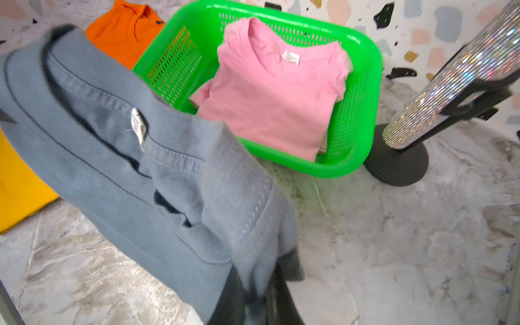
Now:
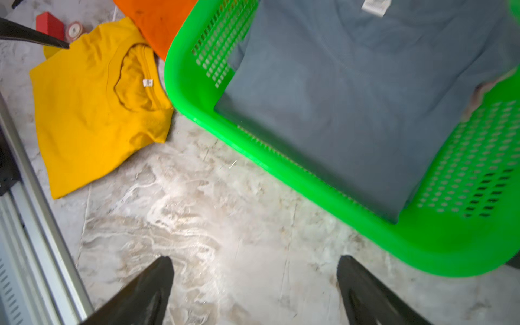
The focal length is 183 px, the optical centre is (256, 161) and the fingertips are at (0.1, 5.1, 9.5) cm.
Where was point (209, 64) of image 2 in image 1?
[166, 93]
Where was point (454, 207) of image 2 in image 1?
[344, 145]
